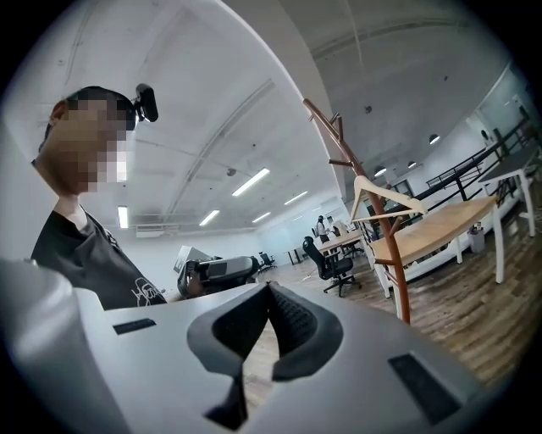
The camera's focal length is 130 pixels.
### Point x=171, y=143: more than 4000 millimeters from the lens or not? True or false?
false

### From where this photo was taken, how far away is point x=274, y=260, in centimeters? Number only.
607.1

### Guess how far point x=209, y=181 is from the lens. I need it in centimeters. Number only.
342.2

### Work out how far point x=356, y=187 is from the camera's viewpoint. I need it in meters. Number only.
0.415

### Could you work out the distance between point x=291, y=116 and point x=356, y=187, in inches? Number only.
108.4

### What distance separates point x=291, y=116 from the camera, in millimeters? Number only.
2273

